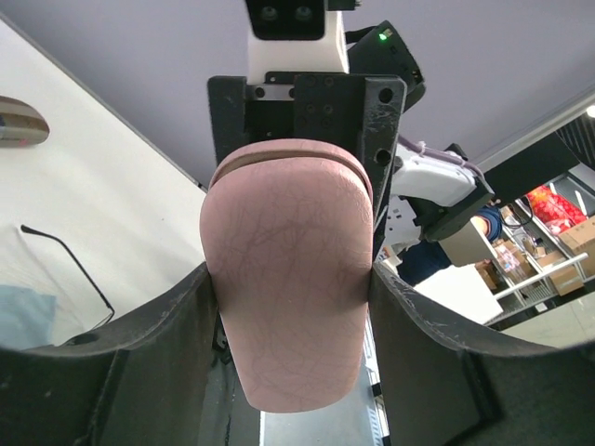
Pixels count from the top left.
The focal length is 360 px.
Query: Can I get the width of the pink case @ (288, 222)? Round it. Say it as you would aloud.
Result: Six centimetres.
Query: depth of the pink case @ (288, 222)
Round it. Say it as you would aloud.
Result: Twelve centimetres.
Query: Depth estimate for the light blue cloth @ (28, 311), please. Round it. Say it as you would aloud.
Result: Thirty-six centimetres.
